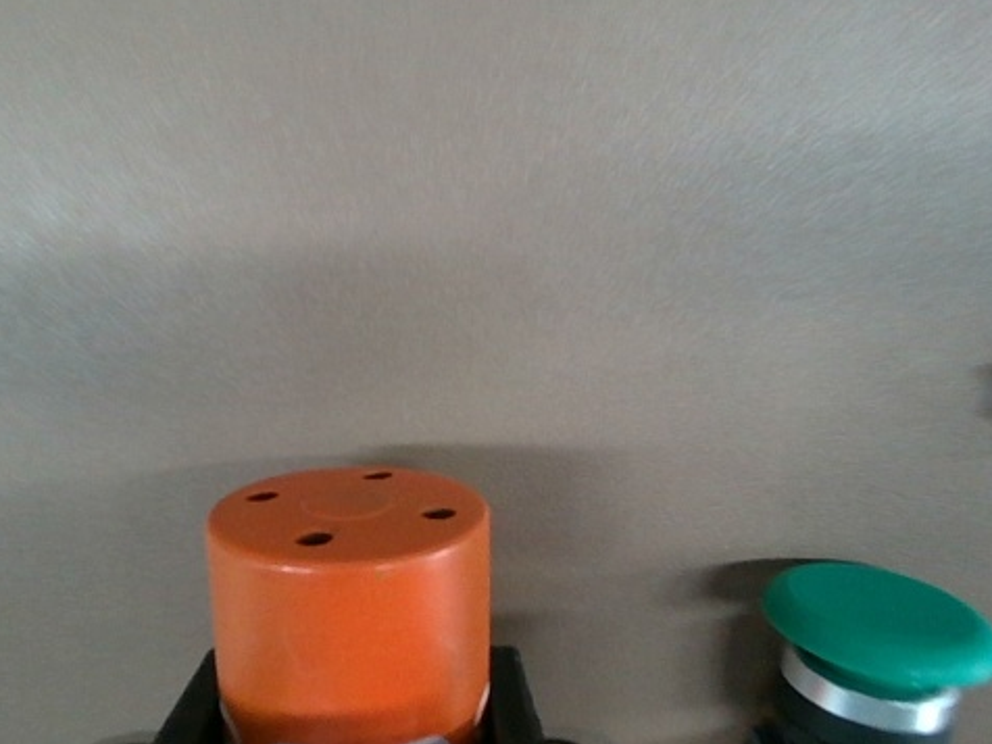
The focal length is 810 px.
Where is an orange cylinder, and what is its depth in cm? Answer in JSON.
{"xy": [351, 574], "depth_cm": 11.4}
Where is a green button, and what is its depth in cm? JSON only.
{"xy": [888, 636], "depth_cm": 14.0}
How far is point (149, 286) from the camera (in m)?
0.159
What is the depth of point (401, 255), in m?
0.154
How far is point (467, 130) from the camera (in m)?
0.149
